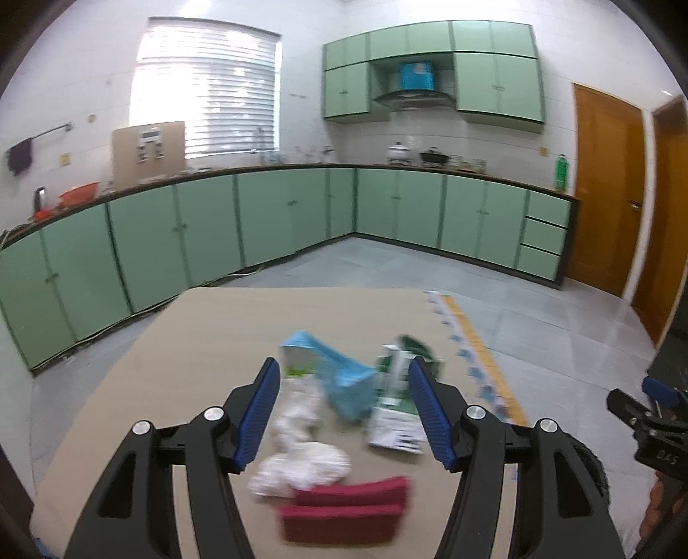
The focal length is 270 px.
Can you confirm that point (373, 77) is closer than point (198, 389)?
No

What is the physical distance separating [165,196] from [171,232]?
0.734 ft

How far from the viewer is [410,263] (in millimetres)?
2071

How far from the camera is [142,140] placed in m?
1.06

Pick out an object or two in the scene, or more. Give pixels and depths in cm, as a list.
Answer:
- table (207, 327): 38.6 cm

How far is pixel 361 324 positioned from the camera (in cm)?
40.0

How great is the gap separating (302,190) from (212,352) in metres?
1.90

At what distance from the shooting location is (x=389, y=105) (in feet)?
7.33

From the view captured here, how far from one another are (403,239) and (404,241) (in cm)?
1.5

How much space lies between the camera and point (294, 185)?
1.92 m

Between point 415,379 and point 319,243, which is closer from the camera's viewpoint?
point 415,379

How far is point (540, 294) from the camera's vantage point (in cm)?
158.4

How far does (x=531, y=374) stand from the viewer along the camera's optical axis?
2.974 feet

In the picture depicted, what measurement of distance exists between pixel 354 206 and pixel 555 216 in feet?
6.29

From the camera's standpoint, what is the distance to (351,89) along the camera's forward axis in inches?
85.18

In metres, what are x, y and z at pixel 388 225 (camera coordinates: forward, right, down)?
(2.467, 0.426, -0.642)

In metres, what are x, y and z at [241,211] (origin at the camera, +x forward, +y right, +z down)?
(1.640, -0.705, -0.553)

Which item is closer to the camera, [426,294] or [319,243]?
[426,294]
